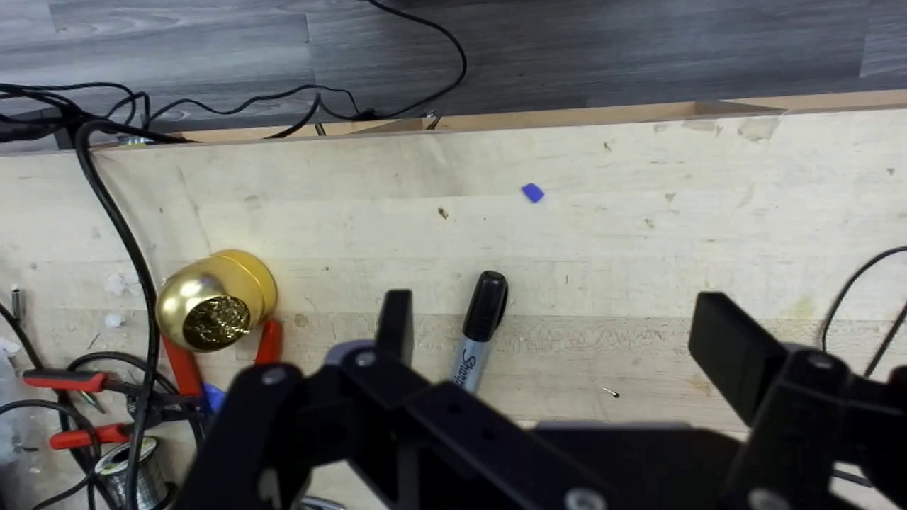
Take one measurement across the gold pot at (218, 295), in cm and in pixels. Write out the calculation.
True size ≈ 6.4 cm
Edges: (194, 262), (236, 340)
Size in pixels = √((236 - 194)² + (340 - 262)²) = 89 px
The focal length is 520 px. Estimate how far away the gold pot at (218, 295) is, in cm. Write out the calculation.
Distance from the camera = focal length · true size / size in pixels = 520 · 6.4 / 89 = 37.4 cm
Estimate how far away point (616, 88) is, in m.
1.233
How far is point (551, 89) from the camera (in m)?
1.259
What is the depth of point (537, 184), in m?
0.356
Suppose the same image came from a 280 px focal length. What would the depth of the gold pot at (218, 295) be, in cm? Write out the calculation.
Distance from the camera = focal length · true size / size in pixels = 280 · 6.4 / 89 = 20.1 cm
